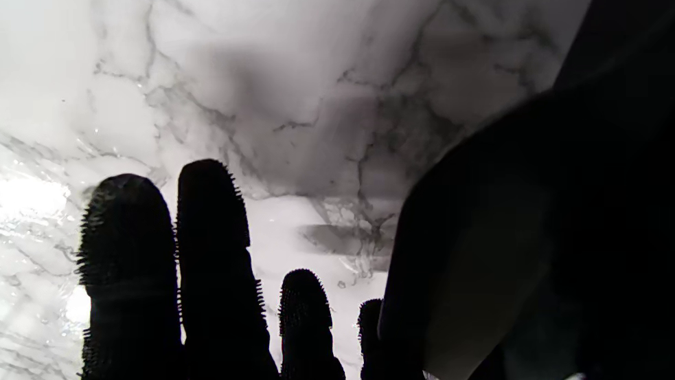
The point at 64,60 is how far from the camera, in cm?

11.9 centimeters

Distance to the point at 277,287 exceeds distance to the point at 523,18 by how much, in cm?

10.4 centimeters

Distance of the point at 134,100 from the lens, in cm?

12.8 centimeters

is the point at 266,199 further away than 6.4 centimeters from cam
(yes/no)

Yes

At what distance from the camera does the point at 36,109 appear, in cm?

13.2 centimeters

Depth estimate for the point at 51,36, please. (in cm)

11.4 centimeters

